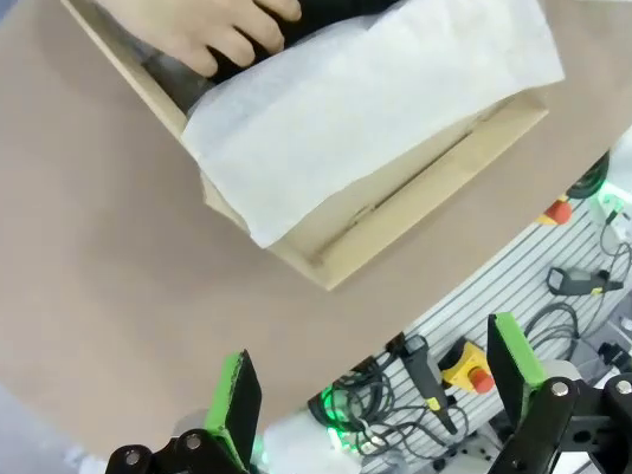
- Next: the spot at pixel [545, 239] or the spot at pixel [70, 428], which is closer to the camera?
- The spot at pixel [70, 428].
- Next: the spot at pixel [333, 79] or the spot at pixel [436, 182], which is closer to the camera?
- The spot at pixel [333, 79].
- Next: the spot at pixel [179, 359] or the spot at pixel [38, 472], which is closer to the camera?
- The spot at pixel [179, 359].
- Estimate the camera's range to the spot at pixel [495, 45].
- 34.4cm.
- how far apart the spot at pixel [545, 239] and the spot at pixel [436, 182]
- 40.0cm.
